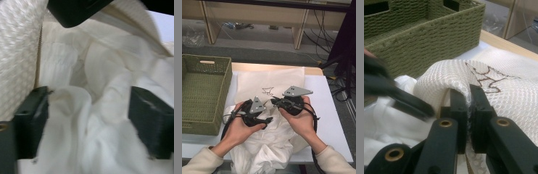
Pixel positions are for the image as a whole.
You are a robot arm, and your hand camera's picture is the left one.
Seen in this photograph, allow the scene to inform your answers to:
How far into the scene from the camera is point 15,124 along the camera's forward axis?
0.069 meters

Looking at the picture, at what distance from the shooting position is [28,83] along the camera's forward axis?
0.100 metres

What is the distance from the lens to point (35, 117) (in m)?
0.072

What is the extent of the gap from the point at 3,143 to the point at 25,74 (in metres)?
0.050

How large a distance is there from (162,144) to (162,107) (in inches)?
0.67

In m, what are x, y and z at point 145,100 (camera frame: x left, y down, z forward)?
(-0.031, 0.007, 0.085)

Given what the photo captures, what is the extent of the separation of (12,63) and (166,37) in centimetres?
30.0

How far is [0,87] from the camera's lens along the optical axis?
0.300 feet

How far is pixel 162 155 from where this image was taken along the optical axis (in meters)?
0.077

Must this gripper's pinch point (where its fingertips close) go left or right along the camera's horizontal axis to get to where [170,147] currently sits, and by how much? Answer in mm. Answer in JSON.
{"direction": "right", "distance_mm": 37}

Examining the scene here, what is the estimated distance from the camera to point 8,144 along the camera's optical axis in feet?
0.182

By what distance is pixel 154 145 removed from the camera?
0.253ft

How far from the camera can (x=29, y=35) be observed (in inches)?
3.59

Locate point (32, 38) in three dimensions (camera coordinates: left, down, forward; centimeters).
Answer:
(3.3, -2.9, 9.2)

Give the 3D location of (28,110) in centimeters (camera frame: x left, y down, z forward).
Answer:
(2.8, 1.1, 7.2)

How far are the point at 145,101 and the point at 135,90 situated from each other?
0.014 meters

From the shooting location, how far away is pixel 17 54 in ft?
0.297

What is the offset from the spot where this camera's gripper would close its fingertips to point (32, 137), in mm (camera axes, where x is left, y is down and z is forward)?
(27, 16, -43)

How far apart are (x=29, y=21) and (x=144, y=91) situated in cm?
8.0
